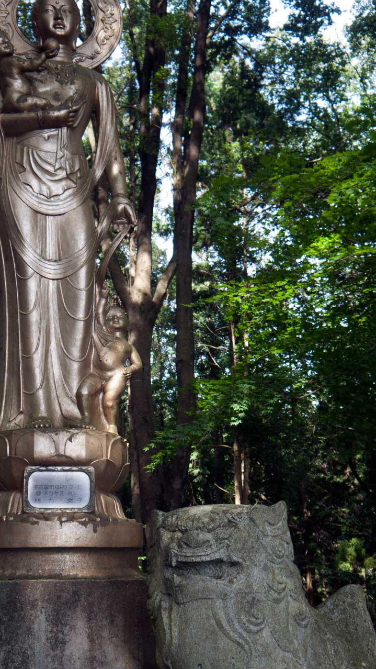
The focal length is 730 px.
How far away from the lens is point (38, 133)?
15.2ft

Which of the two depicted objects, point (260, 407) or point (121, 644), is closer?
point (121, 644)

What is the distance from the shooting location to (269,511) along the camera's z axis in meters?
2.69

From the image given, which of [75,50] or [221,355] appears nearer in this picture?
[75,50]

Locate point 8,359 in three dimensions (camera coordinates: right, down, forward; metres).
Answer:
(-1.06, 0.15, 4.25)

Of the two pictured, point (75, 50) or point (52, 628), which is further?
point (75, 50)

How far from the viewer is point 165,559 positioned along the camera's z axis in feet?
8.62

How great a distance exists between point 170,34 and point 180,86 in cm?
95

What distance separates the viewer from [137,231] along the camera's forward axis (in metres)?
11.8

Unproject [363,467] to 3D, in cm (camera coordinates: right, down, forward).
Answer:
(264, 201, 1094)

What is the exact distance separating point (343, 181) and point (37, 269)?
155 inches

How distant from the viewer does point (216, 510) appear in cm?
264

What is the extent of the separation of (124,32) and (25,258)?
12.8 meters

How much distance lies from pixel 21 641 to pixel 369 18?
626 inches

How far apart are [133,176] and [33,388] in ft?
37.6

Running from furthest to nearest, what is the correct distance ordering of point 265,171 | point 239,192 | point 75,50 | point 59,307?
point 239,192 → point 265,171 → point 75,50 → point 59,307

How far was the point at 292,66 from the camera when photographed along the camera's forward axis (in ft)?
50.3

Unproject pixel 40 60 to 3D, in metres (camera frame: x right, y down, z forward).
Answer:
(-0.94, -1.74, 4.75)

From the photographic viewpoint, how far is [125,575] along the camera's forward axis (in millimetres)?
3634

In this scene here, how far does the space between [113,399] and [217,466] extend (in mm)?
10801

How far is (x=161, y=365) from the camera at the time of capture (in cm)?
1949

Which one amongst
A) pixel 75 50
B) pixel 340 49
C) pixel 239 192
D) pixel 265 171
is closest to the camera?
pixel 75 50

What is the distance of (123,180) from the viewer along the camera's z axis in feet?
16.1
